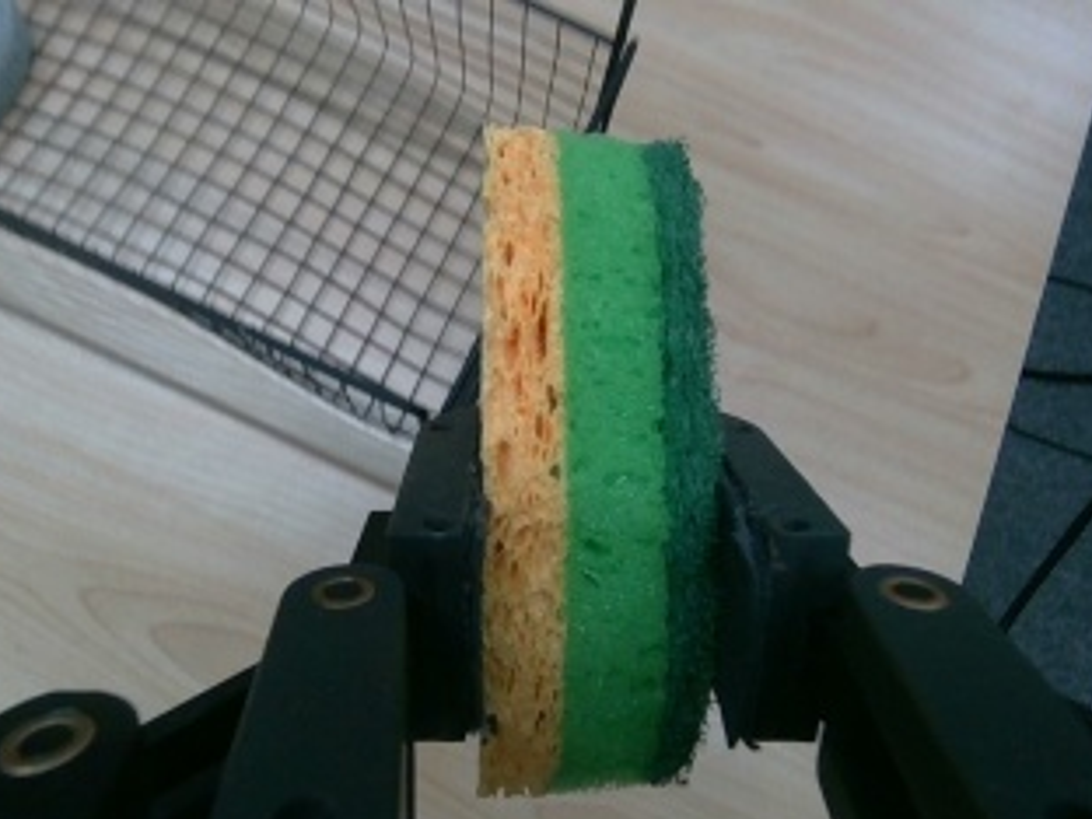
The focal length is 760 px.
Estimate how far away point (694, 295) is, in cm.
8.8
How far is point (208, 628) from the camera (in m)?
0.265
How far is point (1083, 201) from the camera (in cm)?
105.3
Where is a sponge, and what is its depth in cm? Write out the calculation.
Pixel: (600, 446)
Edge pixels: (600, 138), (600, 785)
Span in pixels = 785 - 138 = 647 px
Physical span ≈ 7.5 cm
Depth = focal length × physical span / span in pixels = 760 × 7.5 / 647 = 8.8 cm
